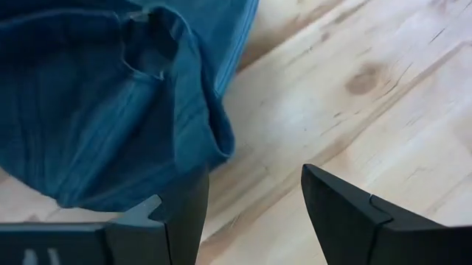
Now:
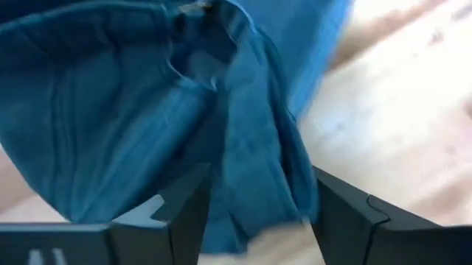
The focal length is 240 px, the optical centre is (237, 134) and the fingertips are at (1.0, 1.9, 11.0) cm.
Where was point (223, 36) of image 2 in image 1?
[167, 37]
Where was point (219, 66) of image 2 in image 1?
[165, 61]
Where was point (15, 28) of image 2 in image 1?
out of view
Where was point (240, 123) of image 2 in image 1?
[182, 102]
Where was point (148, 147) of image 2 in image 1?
[111, 127]
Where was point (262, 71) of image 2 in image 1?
[197, 63]
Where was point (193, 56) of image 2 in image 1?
[143, 53]
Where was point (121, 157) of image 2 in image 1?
[88, 137]
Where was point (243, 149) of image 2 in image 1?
[185, 120]
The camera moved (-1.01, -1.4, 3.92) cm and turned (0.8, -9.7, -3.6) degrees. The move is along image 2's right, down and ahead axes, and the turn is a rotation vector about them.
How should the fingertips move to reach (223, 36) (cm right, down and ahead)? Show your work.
Match in image 1: (167, 37)
Lens distortion: small
Corrected for the turn = (167, 37) rotated by (-0.8, 9.7, 3.6) degrees = (215, 41)
Parallax in x = 215 - 223 = -8 px, too small to triangulate
Depth ~ 14.1 cm
Right of the camera = (x - centre x) * depth / focal length = (223 - 237) * 14.1 / 240 = -0.8 cm
Down from the camera = (y - centre y) * depth / focal length = (36 - 134) * 14.1 / 240 = -5.8 cm
Offset = (right, down, depth) - fingertips = (-0.8, -5.8, 14.1) - (1.0, 1.9, 11.0) = (-1.8, -7.7, 3.1) cm
Between the fingers? no
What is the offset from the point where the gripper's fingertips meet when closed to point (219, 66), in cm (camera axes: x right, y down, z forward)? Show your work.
Match in image 1: (165, 61)
Lens distortion: small
Corrected for the turn = (165, 61) rotated by (-0.8, 9.7, 3.6) degrees = (212, 64)
Parallax in x = 212 - 219 = -7 px, too small to triangulate
Depth ~ 14.1 cm
Right of the camera = (x - centre x) * depth / focal length = (219 - 237) * 14.1 / 240 = -1.1 cm
Down from the camera = (y - centre y) * depth / focal length = (66 - 134) * 14.1 / 240 = -4.0 cm
Offset = (right, down, depth) - fingertips = (-1.1, -4.0, 14.1) - (1.0, 1.9, 11.0) = (-2.1, -5.9, 3.1) cm
Between the fingers? no
